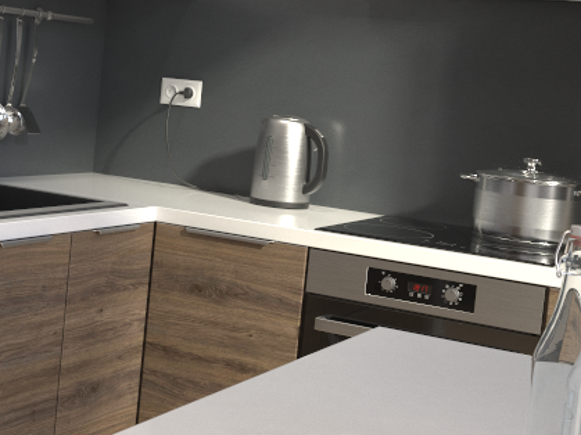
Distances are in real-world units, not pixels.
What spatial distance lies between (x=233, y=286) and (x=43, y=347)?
22.1 inches

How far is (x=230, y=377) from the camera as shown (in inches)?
128

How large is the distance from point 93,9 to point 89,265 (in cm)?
122

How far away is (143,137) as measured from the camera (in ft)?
13.2

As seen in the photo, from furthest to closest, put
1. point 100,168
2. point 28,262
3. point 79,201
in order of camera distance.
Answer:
point 100,168, point 79,201, point 28,262

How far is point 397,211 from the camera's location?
3.67m

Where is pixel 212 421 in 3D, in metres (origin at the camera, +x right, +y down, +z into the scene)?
(-0.09, 0.22, 1.36)

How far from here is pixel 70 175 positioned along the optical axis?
393cm

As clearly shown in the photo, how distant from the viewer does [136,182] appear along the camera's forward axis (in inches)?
155

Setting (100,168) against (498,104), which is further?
(100,168)

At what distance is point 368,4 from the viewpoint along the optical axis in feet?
12.0

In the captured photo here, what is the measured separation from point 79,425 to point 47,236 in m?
0.55

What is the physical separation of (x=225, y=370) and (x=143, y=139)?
1044 millimetres

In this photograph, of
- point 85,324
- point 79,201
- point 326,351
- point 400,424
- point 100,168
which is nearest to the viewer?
point 400,424

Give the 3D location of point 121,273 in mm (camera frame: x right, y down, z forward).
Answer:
(-442, 147, 3195)

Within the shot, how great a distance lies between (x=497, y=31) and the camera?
352 cm

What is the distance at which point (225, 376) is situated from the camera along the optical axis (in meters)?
3.26

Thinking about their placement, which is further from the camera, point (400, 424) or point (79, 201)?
point (79, 201)

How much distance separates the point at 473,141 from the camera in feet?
11.7

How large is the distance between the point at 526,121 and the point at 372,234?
2.16 ft

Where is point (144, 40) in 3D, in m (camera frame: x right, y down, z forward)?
(-0.48, -0.58, 3.99)

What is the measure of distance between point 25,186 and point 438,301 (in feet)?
4.04
